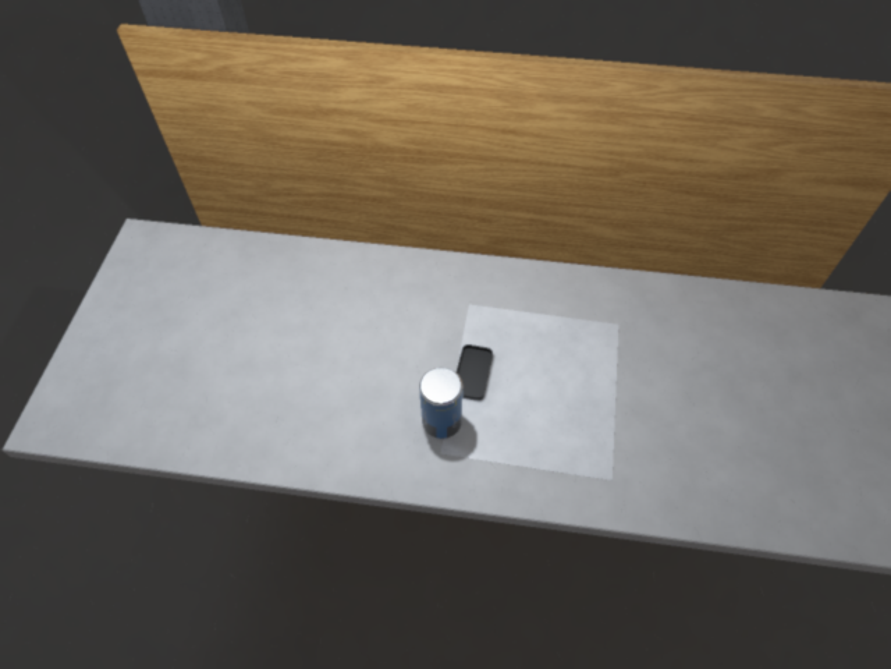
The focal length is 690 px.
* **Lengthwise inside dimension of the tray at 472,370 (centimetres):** 10 cm
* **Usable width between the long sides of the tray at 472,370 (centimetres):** 5 cm
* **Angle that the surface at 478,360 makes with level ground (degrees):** 0°
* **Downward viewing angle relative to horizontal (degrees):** 56°
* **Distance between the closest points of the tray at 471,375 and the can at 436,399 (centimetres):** 2 cm
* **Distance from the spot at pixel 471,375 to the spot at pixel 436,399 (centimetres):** 17 cm
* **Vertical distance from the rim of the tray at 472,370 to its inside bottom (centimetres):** 1 cm
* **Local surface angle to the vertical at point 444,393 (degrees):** 88°
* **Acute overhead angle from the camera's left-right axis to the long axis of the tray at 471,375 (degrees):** 77°
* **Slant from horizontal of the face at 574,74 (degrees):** 90°
